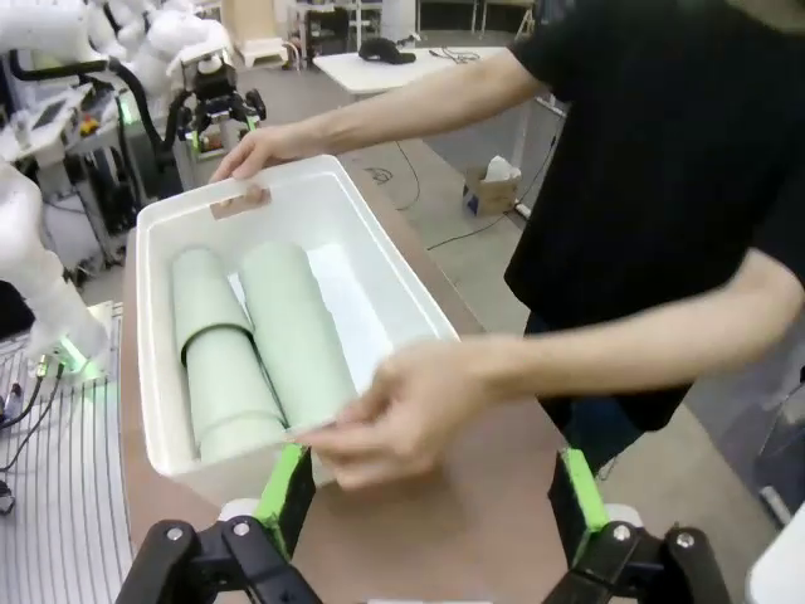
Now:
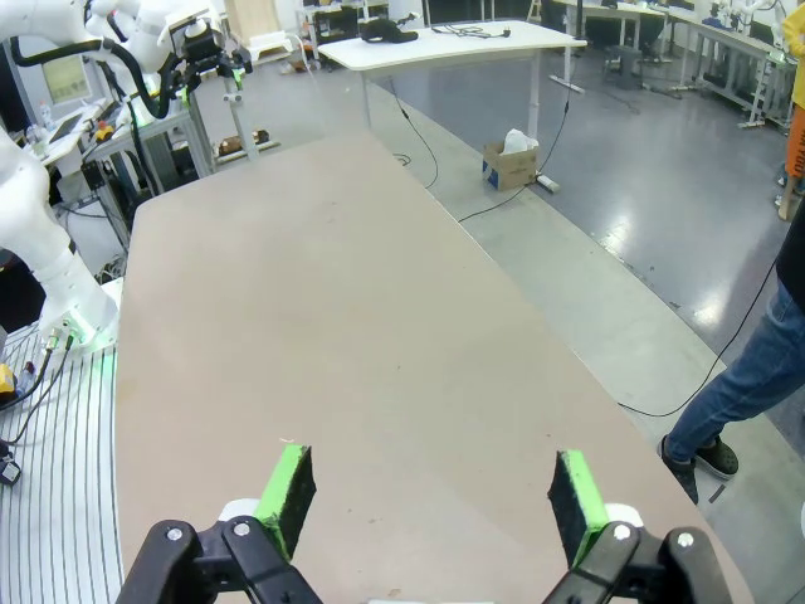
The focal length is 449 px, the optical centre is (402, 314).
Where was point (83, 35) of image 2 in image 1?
[88, 55]
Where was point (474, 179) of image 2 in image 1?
[454, 202]
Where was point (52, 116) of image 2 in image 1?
[35, 98]
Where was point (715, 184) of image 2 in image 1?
hidden
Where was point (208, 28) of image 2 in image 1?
[222, 64]
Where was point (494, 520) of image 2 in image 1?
[487, 587]
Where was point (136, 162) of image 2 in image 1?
[118, 158]
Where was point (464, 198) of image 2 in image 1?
[443, 221]
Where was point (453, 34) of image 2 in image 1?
[450, 60]
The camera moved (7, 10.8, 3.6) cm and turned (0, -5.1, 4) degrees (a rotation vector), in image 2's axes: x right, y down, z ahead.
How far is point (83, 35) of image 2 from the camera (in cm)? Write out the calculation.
In image 1: (88, 55)
Lens distortion: too large to triangulate
Depth by eye ≈ 57.5 cm
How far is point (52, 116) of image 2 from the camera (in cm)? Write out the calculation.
In image 1: (35, 98)
Lens distortion: too large to triangulate
Depth by eye ≈ 243.1 cm
